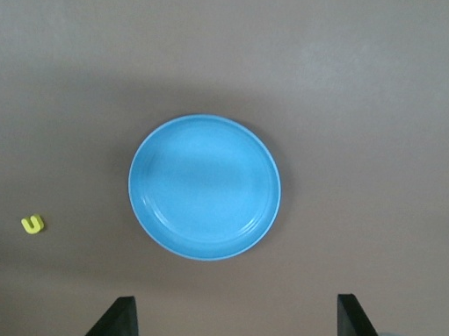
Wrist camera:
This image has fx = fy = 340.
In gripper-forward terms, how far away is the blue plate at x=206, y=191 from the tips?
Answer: Around 11.8 inches to go.
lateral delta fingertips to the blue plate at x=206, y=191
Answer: 2.3 inches left, more or less.
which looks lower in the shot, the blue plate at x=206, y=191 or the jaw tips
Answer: The jaw tips are lower in the shot.
